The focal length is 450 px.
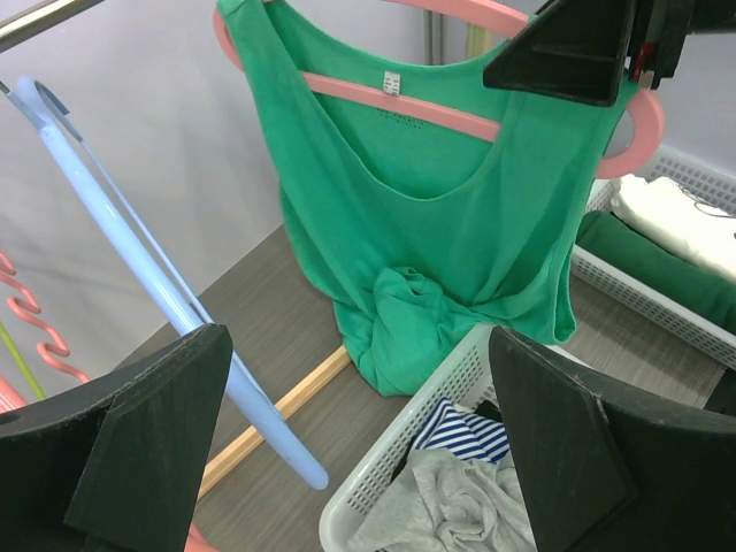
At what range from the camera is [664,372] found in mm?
623

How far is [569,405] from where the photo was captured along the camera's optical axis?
0.092 metres

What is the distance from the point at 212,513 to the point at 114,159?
1.581 ft

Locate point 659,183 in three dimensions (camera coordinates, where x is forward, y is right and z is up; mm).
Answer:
(666, 433, 141)

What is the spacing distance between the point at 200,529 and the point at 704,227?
2.578 ft

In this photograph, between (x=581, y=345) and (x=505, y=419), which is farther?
(x=581, y=345)

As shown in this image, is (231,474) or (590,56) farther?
(231,474)

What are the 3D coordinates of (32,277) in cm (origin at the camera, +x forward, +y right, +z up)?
(56.8, -42.7, 0.1)

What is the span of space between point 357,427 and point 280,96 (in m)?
0.442

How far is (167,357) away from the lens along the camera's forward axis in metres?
0.108

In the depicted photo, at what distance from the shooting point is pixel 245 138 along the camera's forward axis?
2.267 feet

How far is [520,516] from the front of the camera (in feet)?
1.407

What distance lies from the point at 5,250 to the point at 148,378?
0.578 metres

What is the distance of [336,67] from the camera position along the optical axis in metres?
0.416

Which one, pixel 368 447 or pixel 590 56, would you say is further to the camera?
pixel 368 447

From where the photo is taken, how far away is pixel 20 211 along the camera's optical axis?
0.516m

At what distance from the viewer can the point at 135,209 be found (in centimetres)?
62.1

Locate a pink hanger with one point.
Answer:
(426, 113)
